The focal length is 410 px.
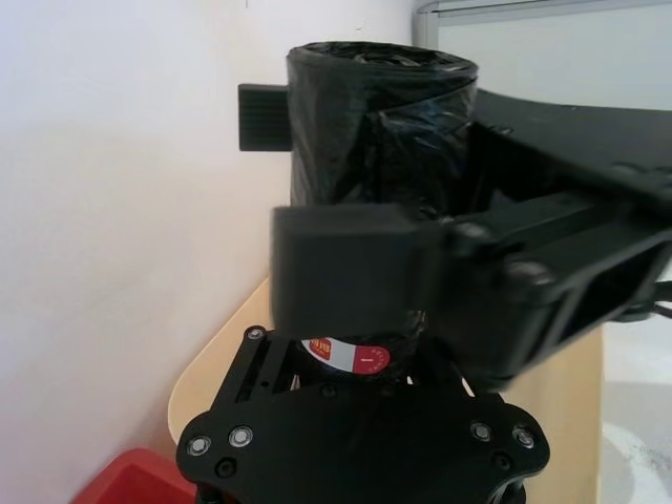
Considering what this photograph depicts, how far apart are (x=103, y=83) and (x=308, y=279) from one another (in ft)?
0.621

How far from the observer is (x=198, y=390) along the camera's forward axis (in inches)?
10.81

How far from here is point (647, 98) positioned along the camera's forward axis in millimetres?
749

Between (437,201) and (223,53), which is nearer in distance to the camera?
(437,201)

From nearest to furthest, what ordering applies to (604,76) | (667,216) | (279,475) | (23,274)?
(667,216) < (279,475) < (23,274) < (604,76)

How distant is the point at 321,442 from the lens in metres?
0.104

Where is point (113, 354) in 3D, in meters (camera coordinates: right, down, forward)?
(-0.133, 0.061, 0.246)

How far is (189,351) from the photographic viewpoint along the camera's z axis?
307mm

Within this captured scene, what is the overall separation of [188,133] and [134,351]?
142mm

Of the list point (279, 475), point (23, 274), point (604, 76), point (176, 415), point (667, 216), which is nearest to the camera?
point (667, 216)

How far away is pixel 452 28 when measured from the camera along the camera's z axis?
79.4 centimetres

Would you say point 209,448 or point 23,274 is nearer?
point 209,448

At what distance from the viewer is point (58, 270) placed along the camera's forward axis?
20.1 cm

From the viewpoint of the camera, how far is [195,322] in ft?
1.011

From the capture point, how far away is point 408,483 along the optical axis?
0.321 feet

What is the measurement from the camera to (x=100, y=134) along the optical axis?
20.3 centimetres

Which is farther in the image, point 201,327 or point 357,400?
point 201,327

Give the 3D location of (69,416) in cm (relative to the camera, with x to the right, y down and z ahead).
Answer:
(-14.6, 9.0, 22.5)

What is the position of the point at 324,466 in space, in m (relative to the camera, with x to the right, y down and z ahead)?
(-0.002, 0.052, 0.100)

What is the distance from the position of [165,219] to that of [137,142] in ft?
0.170

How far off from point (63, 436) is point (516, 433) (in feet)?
0.763

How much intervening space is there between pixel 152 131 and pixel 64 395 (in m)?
0.152

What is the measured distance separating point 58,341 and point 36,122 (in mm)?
109
